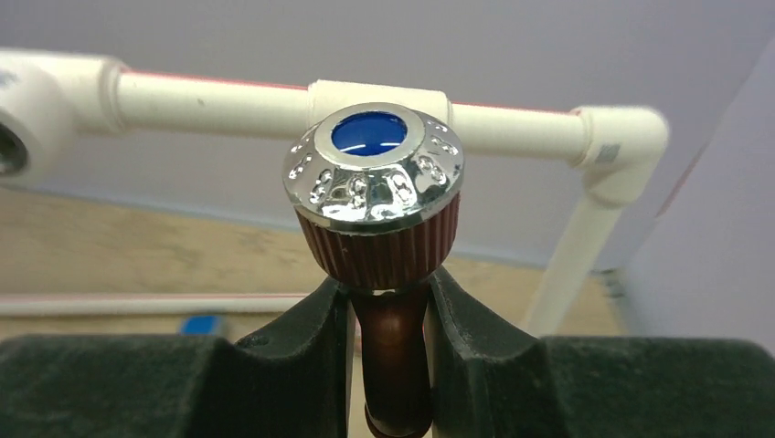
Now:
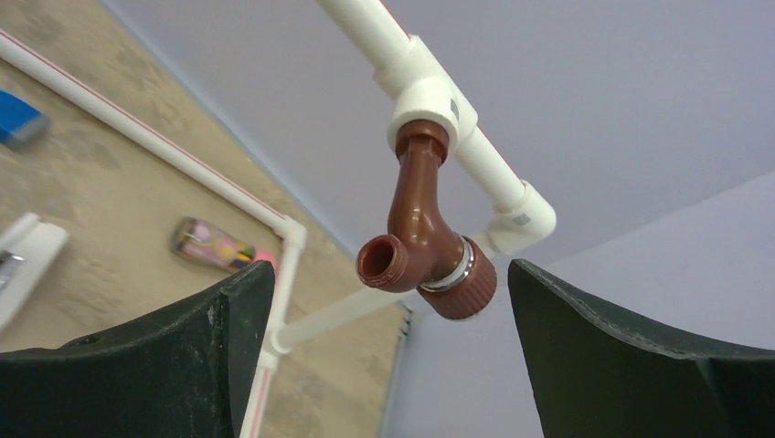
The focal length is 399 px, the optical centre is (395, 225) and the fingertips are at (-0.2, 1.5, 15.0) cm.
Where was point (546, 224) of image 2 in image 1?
[649, 133]
